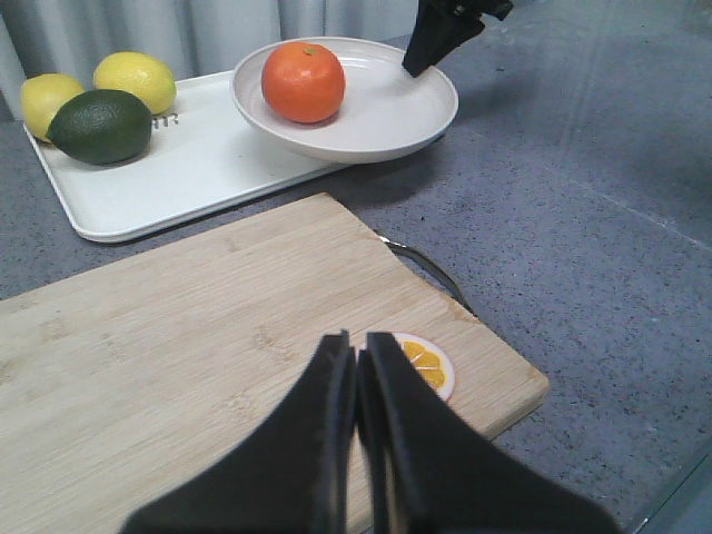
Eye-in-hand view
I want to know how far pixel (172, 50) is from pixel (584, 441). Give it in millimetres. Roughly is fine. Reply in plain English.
Somewhere around 608mm.
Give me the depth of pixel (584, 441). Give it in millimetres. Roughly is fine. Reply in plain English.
It's roughly 295mm from the lens.
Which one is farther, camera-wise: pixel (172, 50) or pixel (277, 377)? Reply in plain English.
The farther one is pixel (172, 50).
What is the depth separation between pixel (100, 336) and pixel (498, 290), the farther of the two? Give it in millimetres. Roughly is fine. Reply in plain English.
Around 62mm deeper.
